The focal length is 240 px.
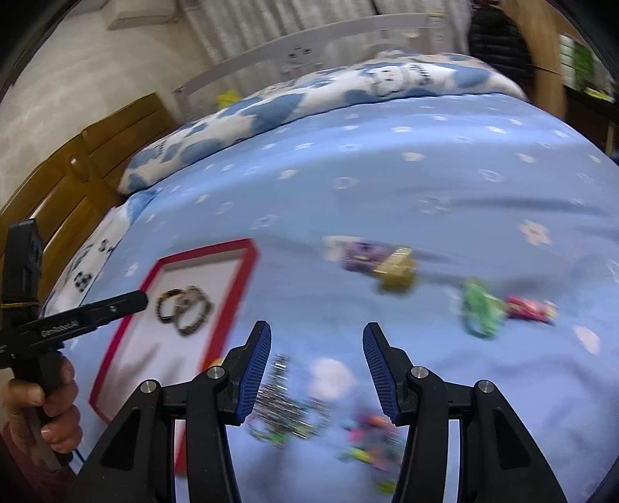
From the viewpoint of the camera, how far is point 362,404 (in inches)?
5.95

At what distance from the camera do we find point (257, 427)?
0.158 metres

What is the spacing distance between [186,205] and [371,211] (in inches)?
19.31

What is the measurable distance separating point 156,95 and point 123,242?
1.348 metres

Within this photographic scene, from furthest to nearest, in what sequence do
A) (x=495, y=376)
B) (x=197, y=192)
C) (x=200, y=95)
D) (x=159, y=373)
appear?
(x=200, y=95)
(x=197, y=192)
(x=159, y=373)
(x=495, y=376)

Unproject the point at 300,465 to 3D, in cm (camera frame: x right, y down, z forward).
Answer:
(-0.9, 14.5, 12.8)

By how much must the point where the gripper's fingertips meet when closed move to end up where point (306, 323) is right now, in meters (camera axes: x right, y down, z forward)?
(-0.008, 0.017, 0.089)

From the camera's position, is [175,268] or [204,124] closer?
[175,268]

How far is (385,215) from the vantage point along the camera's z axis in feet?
0.929

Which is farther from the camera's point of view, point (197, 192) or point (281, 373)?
point (197, 192)

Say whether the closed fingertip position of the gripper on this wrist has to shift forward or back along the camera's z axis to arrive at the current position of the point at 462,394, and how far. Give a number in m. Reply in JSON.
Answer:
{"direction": "back", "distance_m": 0.065}

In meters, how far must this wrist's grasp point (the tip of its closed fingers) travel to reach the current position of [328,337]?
0.078

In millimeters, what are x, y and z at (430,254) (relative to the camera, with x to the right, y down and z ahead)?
(119, -12, 223)

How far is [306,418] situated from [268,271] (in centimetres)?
17.5

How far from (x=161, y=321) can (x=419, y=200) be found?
1.283 feet

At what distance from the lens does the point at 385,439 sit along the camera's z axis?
126mm

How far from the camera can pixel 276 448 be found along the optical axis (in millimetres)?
142

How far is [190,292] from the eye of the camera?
10.79 inches

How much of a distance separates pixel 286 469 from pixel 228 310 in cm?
16.2

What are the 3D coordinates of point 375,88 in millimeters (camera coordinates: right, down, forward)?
(227, -649, 670)

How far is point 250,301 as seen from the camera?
259 millimetres

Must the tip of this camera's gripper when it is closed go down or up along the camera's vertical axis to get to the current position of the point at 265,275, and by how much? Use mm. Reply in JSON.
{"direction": "up", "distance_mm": 25}

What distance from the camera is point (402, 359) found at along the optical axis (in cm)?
8.3

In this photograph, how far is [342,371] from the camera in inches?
6.90

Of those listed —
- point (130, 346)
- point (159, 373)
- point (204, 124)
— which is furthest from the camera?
point (204, 124)

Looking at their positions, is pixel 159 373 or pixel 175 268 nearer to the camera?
pixel 159 373

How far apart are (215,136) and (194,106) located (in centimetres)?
90.3
